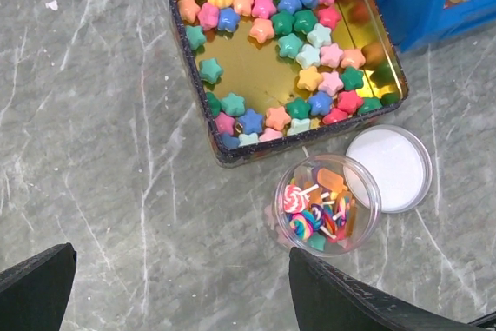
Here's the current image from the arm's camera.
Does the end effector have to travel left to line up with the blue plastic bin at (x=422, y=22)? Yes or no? No
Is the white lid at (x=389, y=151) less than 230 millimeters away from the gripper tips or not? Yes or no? No
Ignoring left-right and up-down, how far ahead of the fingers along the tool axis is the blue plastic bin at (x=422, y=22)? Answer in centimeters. 24.8 centimeters
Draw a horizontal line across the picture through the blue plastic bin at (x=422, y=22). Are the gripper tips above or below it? Below
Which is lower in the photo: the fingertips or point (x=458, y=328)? Point (x=458, y=328)
